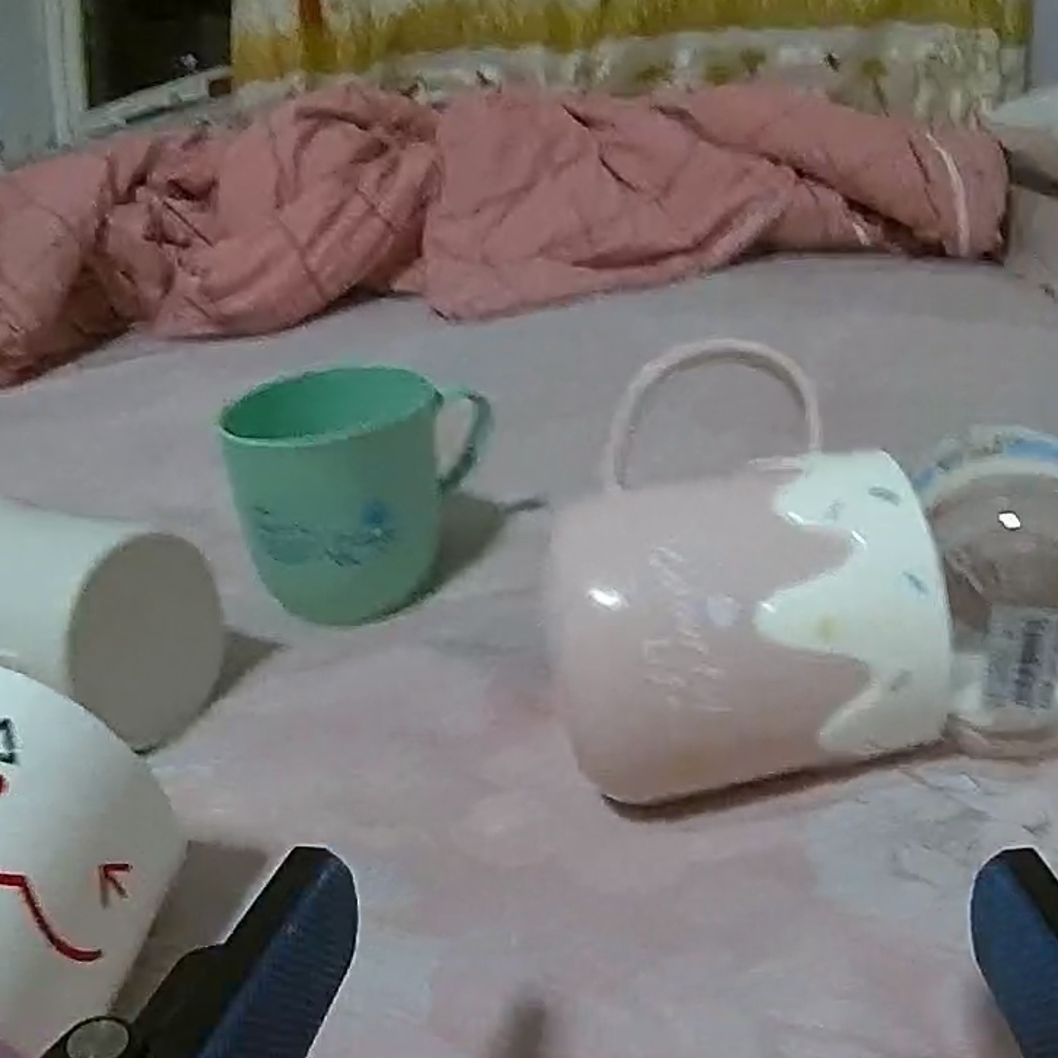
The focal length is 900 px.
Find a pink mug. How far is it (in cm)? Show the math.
Pixel: (750, 623)
Edge pixels: (547, 598), (925, 522)
Size in the image = √((925 - 547)² + (598 - 522)²) = 386 px
True size ≈ 9.1 cm
Depth = focal length × true size / size in the image = 900 × 9.1 / 386 = 21.2 cm
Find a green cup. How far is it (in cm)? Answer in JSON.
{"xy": [337, 479], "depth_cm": 31.7}
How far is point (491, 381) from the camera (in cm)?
64.8
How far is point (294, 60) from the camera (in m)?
1.097
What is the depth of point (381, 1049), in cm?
15.9
